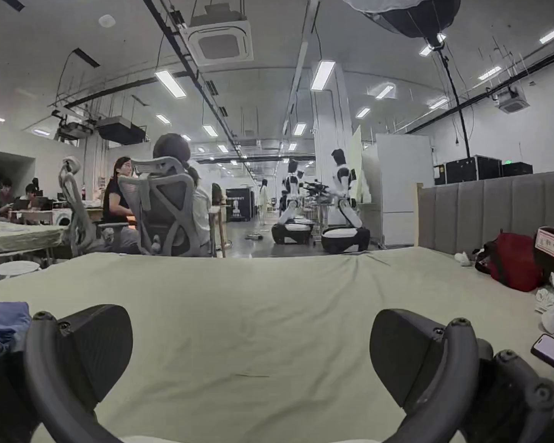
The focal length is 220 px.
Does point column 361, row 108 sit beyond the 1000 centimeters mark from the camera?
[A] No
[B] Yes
A
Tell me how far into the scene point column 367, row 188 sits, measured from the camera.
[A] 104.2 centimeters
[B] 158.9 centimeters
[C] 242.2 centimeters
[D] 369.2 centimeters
D
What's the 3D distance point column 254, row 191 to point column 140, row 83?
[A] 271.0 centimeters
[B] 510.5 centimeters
B
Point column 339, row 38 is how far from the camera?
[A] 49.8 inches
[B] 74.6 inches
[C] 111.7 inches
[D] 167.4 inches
D
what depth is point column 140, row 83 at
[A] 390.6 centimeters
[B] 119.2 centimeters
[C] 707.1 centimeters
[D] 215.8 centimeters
A
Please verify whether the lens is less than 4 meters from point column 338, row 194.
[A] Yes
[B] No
A
